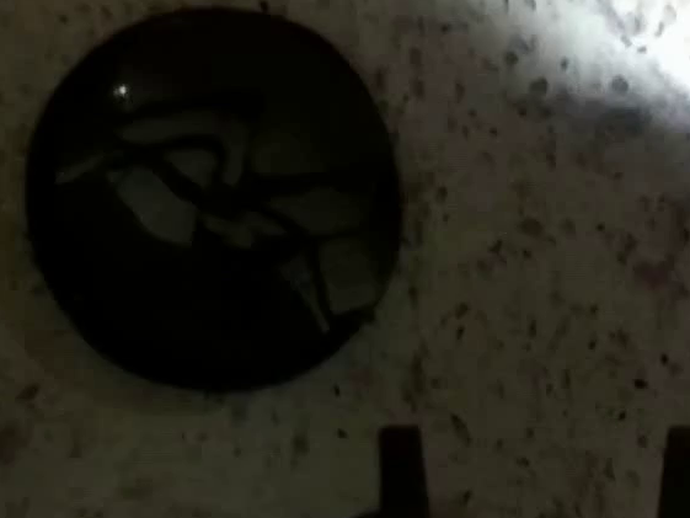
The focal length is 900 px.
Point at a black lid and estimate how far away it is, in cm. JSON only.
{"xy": [213, 192], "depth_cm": 17.8}
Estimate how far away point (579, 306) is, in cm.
19.1
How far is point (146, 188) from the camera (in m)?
0.178
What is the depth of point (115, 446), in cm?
20.3
